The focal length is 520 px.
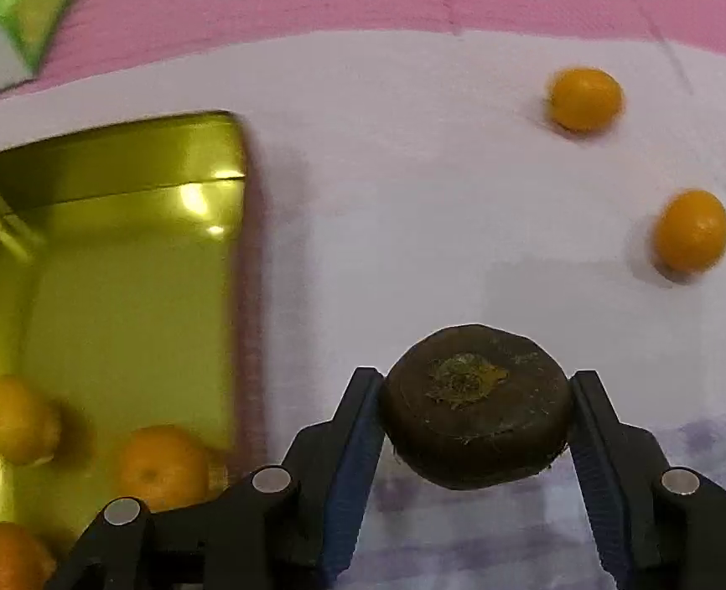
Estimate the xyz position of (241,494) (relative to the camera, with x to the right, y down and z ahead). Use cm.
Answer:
(-2.1, 3.2, 7.9)

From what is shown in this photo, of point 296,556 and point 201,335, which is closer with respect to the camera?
point 296,556

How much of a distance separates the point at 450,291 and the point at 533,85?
14.2 cm

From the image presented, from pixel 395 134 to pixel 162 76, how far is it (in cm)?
15.9

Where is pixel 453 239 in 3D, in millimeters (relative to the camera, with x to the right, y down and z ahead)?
(41, -25, 231)

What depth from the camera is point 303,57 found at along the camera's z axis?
28.4 cm

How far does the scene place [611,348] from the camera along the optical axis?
205 mm

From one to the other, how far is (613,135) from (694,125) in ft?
0.206

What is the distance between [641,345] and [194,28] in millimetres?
332

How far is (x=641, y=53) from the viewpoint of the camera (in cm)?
28.1

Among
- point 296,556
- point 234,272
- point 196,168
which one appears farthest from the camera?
point 196,168

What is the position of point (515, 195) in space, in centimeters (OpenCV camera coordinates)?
(7.3, -4.8, 23.9)

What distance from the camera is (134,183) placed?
9.55 inches

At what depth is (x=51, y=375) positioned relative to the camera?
0.699ft

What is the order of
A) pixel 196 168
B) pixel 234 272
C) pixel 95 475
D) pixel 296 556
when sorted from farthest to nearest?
pixel 196 168, pixel 95 475, pixel 234 272, pixel 296 556

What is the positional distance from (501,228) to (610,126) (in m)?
0.100

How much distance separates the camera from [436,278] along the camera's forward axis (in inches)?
8.80

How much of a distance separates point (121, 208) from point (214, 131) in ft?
0.243

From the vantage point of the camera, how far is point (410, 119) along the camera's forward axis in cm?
26.1

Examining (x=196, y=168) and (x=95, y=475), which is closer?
(x=95, y=475)

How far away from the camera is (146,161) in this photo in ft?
0.753

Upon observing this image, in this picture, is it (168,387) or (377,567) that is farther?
(168,387)

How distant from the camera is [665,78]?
27.0 centimetres
